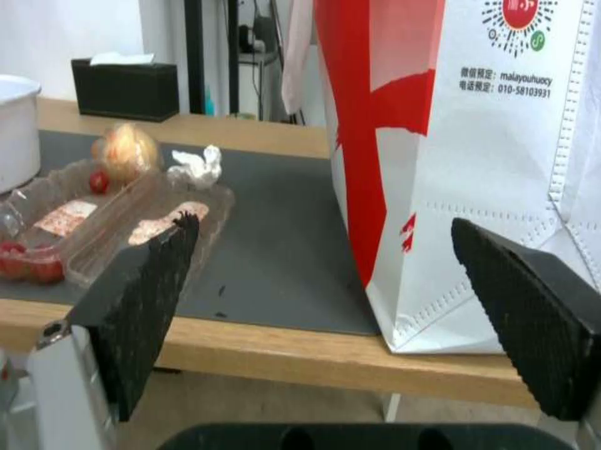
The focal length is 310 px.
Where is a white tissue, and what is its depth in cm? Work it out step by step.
Position in the image: (199, 170)
Opposite edges: (172, 166), (220, 166)
Apparent size = 220 - 172 = 48 px
True size ~ 7.2 cm
Depth = focal length * true size / apparent size = 310 * 7.2 / 48 = 46.5 cm
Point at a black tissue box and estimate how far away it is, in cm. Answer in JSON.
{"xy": [141, 91], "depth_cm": 76.5}
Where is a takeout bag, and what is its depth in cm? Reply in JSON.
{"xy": [462, 104], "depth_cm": 20.2}
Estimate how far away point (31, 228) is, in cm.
32.8
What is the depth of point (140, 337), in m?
0.085
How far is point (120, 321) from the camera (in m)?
0.076
